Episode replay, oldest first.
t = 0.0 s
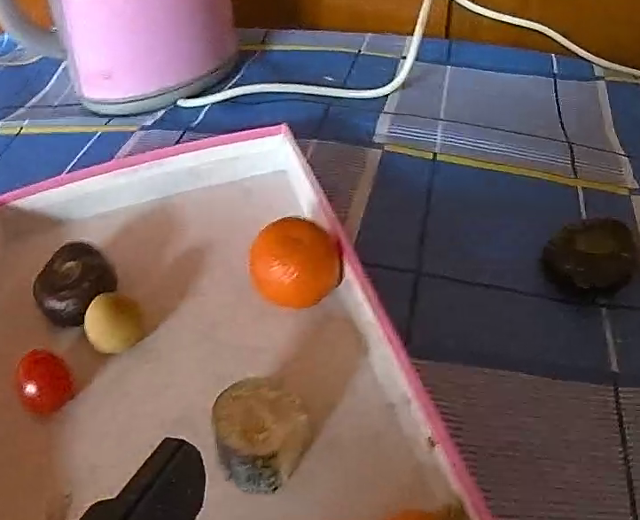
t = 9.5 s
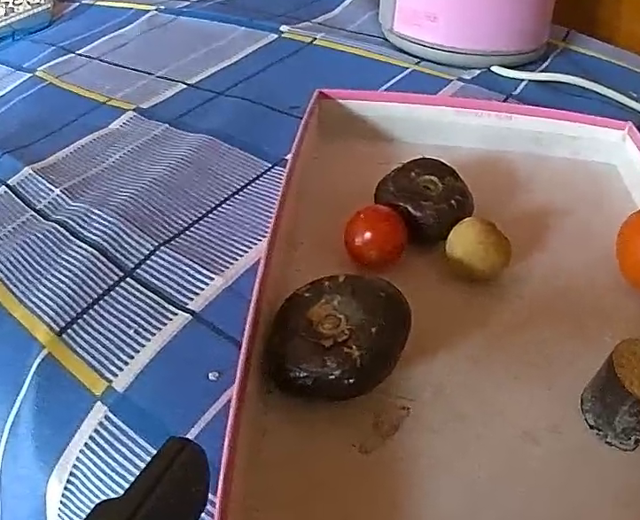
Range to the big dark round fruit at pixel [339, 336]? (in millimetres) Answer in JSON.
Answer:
{"estimate_mm": 172}
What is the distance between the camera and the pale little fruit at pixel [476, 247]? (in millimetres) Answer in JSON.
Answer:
{"estimate_mm": 209}
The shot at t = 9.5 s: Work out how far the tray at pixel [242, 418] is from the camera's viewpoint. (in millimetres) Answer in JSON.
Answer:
{"estimate_mm": 156}
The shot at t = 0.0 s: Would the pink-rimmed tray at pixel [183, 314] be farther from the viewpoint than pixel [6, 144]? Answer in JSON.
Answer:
{"estimate": false}
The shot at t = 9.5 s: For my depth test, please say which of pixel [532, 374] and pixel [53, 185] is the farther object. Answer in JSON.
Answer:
{"estimate": "pixel [53, 185]"}
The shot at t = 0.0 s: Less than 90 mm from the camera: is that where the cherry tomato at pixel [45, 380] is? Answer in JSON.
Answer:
{"estimate": false}
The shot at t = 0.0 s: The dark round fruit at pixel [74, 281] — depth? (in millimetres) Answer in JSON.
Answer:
{"estimate_mm": 235}
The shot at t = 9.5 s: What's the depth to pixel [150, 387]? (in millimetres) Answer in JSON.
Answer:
{"estimate_mm": 190}
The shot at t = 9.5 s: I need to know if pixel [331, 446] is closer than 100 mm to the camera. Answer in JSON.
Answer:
{"estimate": false}
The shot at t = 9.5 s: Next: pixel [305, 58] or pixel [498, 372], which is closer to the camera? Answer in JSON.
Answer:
{"estimate": "pixel [498, 372]"}
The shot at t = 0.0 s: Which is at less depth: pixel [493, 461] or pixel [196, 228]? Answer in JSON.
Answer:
{"estimate": "pixel [493, 461]"}
